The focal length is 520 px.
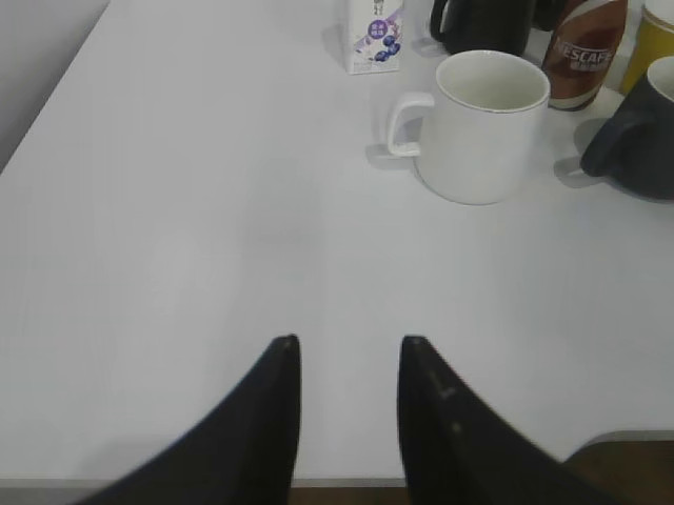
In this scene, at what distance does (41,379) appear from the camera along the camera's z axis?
306 mm

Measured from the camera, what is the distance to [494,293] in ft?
1.15

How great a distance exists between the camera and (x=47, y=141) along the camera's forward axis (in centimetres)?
45.4

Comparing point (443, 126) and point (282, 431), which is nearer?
point (282, 431)

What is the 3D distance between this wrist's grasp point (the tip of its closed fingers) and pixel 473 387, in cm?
20.7

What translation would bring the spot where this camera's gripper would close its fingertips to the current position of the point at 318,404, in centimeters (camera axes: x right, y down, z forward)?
(-1.3, 6.2, 17.7)

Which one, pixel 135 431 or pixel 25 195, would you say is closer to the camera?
pixel 135 431

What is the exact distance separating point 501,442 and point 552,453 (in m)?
0.24

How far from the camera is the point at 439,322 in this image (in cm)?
33.4

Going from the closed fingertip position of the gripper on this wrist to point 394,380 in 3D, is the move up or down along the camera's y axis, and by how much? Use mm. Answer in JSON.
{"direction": "down", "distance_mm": 51}

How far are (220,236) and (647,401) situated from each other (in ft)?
0.96

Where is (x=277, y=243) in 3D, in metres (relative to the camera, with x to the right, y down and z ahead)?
(-0.044, 0.007, 0.378)

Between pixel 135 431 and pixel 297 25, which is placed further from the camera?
pixel 297 25

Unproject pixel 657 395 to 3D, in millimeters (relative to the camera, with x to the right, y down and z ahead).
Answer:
(185, 93, 302)

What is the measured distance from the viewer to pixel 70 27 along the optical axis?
24.06 inches

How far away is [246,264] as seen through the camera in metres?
0.36

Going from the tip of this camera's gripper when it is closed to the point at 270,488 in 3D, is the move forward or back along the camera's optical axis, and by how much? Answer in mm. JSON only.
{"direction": "back", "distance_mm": 38}

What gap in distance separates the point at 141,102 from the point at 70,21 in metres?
0.21

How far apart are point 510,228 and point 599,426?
5.91 inches

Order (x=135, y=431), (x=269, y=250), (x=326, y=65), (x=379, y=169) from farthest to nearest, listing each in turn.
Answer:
(x=326, y=65) → (x=379, y=169) → (x=269, y=250) → (x=135, y=431)

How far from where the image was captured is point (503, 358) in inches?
12.48

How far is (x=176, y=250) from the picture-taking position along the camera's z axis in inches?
14.65

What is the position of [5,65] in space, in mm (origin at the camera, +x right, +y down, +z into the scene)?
(-353, -180, 555)

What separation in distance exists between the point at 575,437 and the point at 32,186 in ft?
1.38

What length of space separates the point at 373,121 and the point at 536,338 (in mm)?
246

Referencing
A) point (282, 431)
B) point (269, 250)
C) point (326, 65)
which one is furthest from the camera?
point (326, 65)

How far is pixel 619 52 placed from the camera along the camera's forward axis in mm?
567
